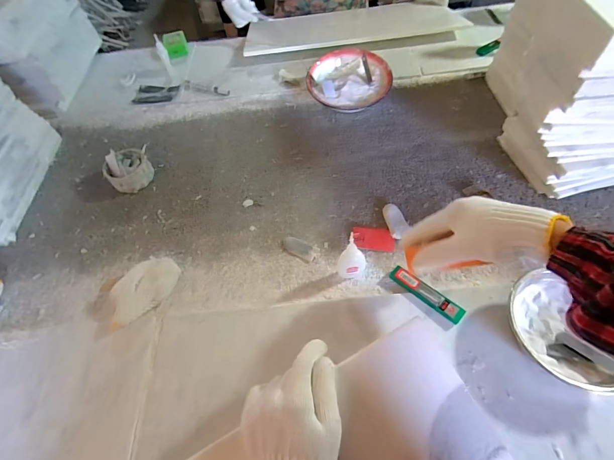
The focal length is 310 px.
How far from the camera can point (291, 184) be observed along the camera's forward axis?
62.4 centimetres

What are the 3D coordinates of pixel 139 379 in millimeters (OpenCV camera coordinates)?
(-232, 207, 432)

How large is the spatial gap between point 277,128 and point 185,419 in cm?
57.7

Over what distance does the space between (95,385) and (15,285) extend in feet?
0.86

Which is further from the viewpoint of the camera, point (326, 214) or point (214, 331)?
point (326, 214)

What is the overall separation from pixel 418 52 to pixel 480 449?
868mm

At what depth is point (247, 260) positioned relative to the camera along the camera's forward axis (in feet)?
1.75

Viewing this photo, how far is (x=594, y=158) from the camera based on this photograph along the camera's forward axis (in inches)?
20.32

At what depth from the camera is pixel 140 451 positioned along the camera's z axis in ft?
1.28

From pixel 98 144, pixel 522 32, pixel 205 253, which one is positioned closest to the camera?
pixel 205 253

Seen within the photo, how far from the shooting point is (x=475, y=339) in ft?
1.43

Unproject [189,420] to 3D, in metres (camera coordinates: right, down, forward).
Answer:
(-0.151, 0.245, 0.402)

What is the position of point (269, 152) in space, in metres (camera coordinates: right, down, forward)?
(-0.082, -0.167, 0.674)

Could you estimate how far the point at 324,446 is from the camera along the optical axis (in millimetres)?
289

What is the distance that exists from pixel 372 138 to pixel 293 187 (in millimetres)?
213

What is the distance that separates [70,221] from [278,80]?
565mm

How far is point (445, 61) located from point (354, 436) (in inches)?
34.05

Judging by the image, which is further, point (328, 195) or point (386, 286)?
point (328, 195)

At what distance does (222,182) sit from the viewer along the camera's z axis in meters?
0.64

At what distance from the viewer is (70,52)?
2.670ft

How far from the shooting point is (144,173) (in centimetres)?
63.0

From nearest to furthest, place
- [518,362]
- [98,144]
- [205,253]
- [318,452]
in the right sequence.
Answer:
[318,452]
[518,362]
[205,253]
[98,144]

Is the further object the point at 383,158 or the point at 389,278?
the point at 383,158
